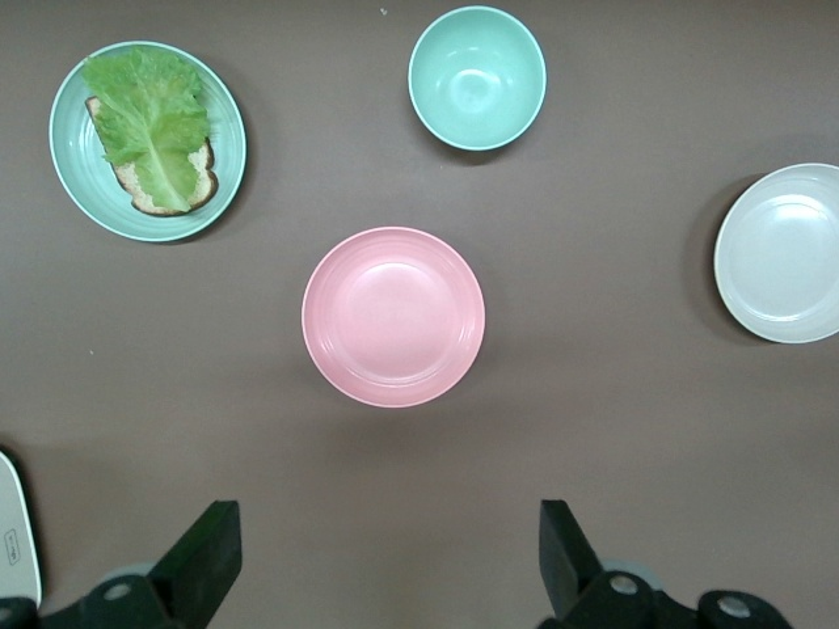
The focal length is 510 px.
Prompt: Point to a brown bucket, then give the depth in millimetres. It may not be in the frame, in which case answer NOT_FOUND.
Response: NOT_FOUND

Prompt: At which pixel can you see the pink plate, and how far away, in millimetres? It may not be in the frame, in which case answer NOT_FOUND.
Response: (393,317), 571 mm

